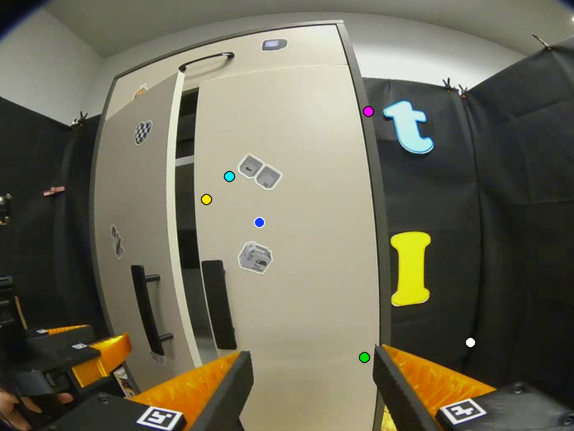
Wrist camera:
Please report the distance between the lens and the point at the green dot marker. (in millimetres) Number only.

322

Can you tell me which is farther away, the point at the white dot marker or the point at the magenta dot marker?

point at the white dot marker

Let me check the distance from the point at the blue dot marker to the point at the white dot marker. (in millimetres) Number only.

1182

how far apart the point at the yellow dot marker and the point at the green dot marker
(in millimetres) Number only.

349

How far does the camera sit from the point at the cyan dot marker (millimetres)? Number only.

363

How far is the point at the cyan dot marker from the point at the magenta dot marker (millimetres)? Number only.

233

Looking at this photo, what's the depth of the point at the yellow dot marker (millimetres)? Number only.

362

